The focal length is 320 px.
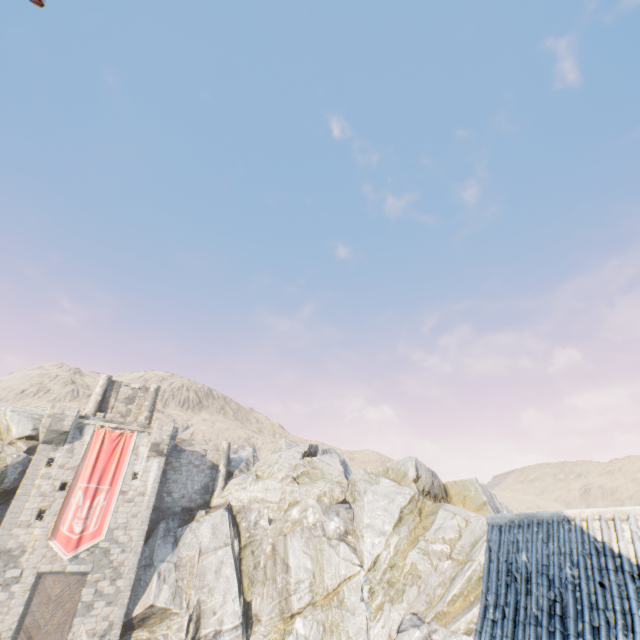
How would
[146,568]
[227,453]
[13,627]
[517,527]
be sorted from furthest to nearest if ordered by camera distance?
[227,453], [146,568], [13,627], [517,527]

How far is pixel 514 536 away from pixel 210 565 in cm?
2827

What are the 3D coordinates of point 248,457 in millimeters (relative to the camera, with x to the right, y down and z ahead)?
(-8114, 15603, 36312)

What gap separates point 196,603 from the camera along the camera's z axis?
24.0 meters

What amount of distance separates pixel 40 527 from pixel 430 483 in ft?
100.0

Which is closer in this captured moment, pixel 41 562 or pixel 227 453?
pixel 41 562

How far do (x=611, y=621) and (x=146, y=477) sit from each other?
3070cm

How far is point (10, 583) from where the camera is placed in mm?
20469

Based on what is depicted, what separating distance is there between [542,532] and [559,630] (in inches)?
60.3

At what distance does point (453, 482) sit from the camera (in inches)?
1225

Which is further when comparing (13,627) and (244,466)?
(244,466)

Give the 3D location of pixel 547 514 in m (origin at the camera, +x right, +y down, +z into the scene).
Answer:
(4.28, 3.66, 6.02)

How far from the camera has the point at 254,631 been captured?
75.4ft

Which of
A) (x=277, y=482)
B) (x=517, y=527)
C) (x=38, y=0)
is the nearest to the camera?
(x=38, y=0)

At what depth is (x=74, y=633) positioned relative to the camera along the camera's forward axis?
20953 millimetres

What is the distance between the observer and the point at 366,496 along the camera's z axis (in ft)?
90.2

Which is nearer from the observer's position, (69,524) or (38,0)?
(38,0)

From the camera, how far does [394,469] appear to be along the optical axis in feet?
100

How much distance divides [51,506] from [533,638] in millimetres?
30371

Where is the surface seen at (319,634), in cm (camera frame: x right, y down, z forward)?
(-3, 2041, 2077)

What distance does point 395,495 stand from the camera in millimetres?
27188

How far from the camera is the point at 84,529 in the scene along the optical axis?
23375 millimetres

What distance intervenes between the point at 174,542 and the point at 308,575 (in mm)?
12117
